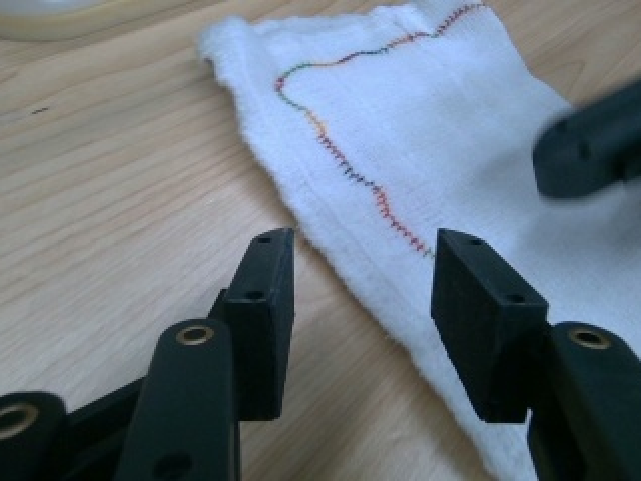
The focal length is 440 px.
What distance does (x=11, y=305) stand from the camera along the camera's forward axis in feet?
0.364

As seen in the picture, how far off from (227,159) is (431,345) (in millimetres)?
90

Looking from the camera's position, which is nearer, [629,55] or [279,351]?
[279,351]

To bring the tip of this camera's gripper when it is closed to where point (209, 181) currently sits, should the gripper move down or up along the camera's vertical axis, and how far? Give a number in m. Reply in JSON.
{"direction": "up", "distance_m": 0.027}

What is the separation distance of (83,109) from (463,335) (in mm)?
145

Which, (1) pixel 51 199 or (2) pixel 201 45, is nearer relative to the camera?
(1) pixel 51 199

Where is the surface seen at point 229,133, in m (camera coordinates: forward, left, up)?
(0.157, 0.033, 0.039)

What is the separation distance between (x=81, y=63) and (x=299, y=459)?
0.518 ft

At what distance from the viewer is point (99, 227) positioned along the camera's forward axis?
127 mm

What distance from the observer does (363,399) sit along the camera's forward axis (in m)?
0.115

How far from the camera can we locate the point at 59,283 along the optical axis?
11.6 centimetres

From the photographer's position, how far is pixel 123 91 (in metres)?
0.159

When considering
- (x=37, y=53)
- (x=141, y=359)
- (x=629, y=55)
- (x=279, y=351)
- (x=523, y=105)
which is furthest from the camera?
(x=629, y=55)

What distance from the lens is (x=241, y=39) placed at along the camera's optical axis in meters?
0.167

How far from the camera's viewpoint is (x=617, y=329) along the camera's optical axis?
12.5cm

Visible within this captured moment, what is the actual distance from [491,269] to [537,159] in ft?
0.196

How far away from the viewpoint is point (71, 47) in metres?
0.167

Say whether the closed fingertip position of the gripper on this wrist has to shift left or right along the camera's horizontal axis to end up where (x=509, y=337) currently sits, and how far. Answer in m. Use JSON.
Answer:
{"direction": "right", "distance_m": 0.020}

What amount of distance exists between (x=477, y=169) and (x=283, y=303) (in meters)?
0.113

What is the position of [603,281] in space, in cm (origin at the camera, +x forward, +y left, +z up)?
(14.5, -9.6, -1.4)

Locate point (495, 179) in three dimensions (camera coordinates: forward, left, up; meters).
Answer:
(0.164, -0.066, 0.023)

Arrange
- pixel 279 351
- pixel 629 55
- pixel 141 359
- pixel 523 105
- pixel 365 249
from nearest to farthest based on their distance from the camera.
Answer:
pixel 279 351 → pixel 141 359 → pixel 365 249 → pixel 523 105 → pixel 629 55

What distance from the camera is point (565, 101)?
194 millimetres

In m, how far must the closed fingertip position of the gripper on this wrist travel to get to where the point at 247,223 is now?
0.043

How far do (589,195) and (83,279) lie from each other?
0.465 ft

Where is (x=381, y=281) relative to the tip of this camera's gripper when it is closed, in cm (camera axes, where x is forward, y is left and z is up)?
(1.4, -0.8, -0.4)

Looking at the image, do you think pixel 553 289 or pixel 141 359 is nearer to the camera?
pixel 141 359
